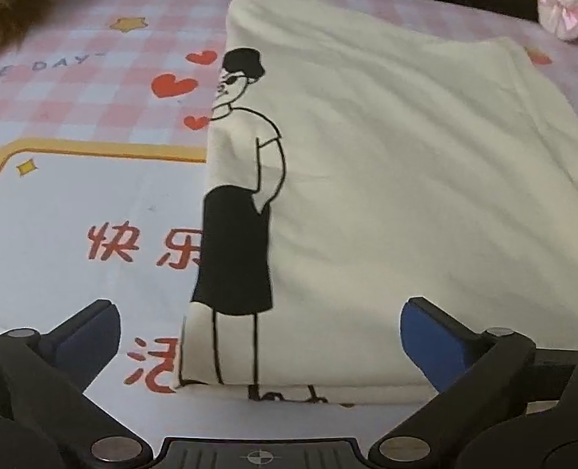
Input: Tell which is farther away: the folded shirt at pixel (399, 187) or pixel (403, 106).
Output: pixel (403, 106)
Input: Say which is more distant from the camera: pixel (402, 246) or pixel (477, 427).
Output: pixel (402, 246)
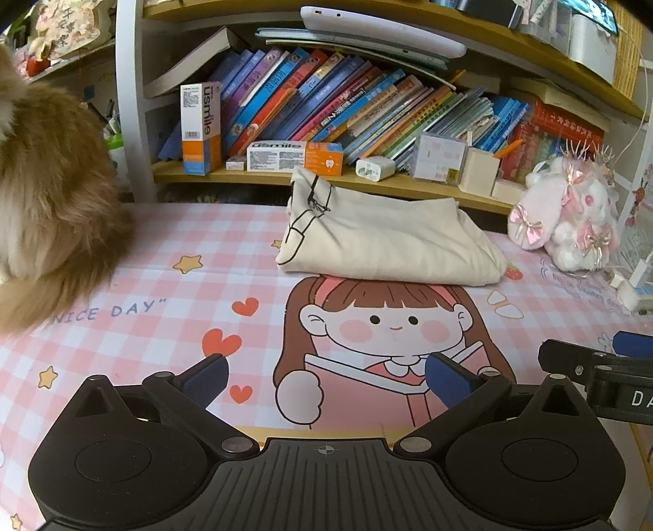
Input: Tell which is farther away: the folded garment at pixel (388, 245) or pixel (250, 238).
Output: pixel (250, 238)
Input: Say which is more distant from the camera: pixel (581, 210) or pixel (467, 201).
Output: pixel (467, 201)
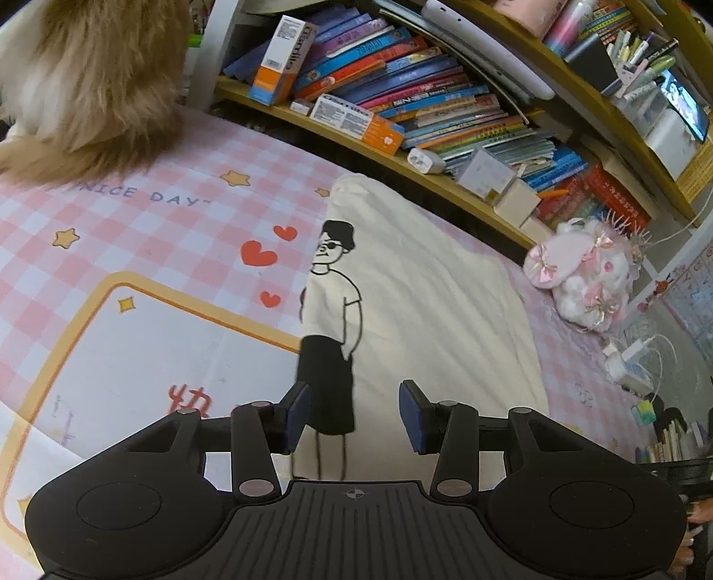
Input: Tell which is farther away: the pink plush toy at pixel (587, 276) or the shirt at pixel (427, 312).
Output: the pink plush toy
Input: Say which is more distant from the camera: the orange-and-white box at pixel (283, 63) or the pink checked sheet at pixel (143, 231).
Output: the orange-and-white box
